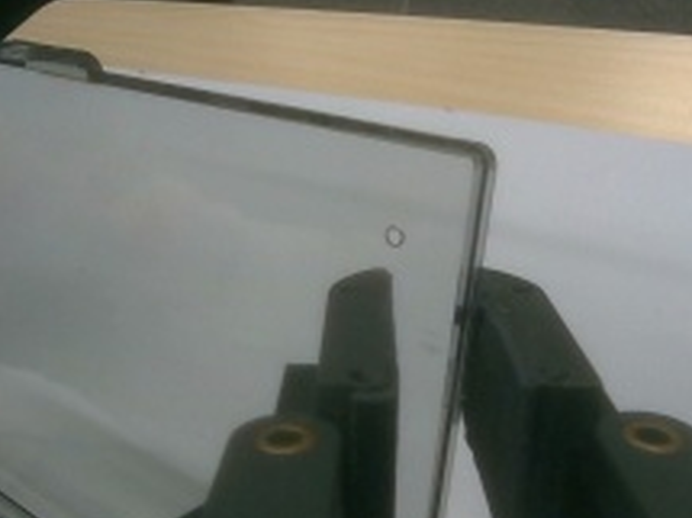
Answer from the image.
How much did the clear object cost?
I can't tell its price from the photo.
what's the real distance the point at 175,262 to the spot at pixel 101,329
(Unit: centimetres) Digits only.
3.9
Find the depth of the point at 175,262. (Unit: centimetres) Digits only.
15.2
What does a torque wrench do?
It tightens a bolt or nut to a set amount of torque.
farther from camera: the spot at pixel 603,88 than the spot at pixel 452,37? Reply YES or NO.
NO
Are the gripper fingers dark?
Yes, both gripper fingers are dark.
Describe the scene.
Two dark gripper fingers with brass-coloured inserts reach in from the bottom, on either side of the edge of a clear, flat object with a rounded corner. The clear object has a small ring mark near its corner. Beneath and behind it are a white surface, a strip of light wood and a dark area at the top.
